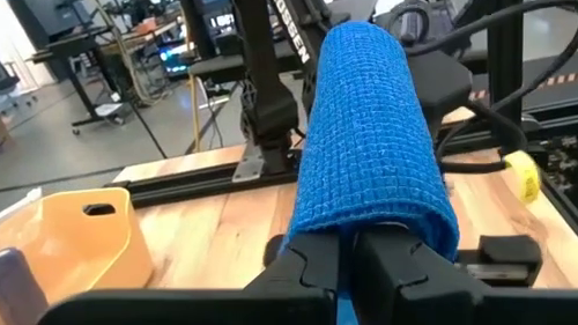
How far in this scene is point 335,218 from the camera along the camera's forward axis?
85 millimetres

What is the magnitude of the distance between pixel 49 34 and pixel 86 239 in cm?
369.3

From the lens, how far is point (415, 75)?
260 millimetres

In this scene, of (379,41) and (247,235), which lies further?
(247,235)

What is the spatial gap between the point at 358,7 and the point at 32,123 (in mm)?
4867

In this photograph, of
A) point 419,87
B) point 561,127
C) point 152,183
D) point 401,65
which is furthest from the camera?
point 152,183

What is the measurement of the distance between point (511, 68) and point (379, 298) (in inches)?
21.17

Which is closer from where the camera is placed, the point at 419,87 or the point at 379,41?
the point at 379,41

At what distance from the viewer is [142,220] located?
66.6 centimetres

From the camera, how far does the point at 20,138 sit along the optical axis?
14.146ft

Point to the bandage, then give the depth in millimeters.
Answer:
(370, 139), 100 millimeters

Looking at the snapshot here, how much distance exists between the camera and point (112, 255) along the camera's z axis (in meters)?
0.561

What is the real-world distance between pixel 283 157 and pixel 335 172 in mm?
536

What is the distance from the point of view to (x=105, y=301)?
0.117ft

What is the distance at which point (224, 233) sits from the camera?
571 mm

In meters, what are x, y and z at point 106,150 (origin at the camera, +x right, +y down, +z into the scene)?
(-1.598, -0.105, 3.373)

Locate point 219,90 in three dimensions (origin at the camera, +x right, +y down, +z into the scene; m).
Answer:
(-0.195, -0.203, 1.062)

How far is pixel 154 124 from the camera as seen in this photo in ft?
11.961
